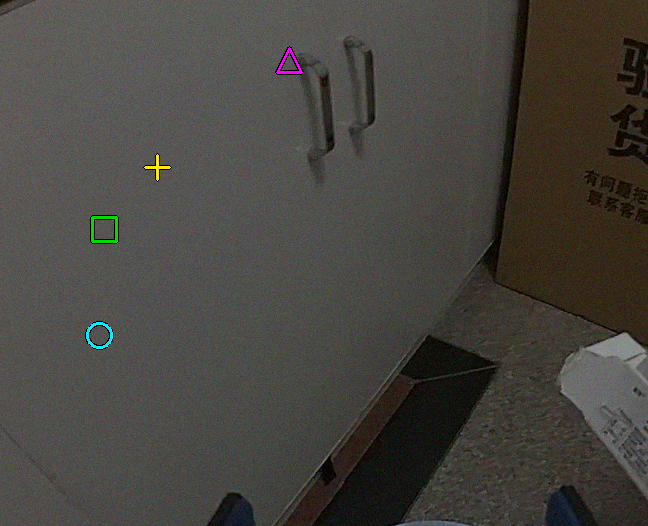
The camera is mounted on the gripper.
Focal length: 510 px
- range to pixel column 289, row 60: 40.4 cm
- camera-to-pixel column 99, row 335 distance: 33.4 cm
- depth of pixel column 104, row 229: 31.5 cm
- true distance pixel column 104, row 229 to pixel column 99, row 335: 7.5 cm
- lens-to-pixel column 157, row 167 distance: 33.5 cm
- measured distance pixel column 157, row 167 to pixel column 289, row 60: 14.7 cm
